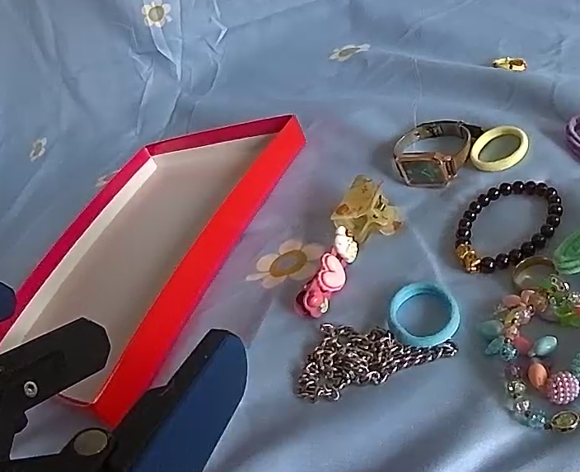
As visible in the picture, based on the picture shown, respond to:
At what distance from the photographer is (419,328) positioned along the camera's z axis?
0.765 feet

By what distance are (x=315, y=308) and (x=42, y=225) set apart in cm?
40.6

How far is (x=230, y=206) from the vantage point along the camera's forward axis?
0.358 metres

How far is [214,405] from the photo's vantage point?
103 mm

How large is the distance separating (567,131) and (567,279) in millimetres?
115

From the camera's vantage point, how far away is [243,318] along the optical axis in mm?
298

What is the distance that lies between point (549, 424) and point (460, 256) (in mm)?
108

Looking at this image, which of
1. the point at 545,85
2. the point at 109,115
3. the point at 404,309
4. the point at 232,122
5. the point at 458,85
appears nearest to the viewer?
the point at 404,309

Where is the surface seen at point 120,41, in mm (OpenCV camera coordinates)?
(-278, -281, 715)

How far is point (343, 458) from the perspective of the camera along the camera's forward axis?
0.196 m

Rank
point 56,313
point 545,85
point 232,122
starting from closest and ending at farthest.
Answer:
point 545,85, point 56,313, point 232,122

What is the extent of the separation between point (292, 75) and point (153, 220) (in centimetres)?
22.6

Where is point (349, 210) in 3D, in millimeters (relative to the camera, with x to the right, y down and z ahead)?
(36, -15, 302)

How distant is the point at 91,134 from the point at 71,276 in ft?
1.177

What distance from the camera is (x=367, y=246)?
30.2 cm

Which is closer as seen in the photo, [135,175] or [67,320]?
[67,320]

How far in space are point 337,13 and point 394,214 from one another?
14.80 inches

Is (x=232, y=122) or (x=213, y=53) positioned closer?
(x=232, y=122)

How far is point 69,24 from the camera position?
745mm

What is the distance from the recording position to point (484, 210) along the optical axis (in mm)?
277

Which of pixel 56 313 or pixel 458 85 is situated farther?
pixel 56 313

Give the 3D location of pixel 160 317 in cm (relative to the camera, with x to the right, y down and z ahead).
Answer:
(-8.0, 4.9, 29.9)

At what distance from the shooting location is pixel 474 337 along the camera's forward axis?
217 mm
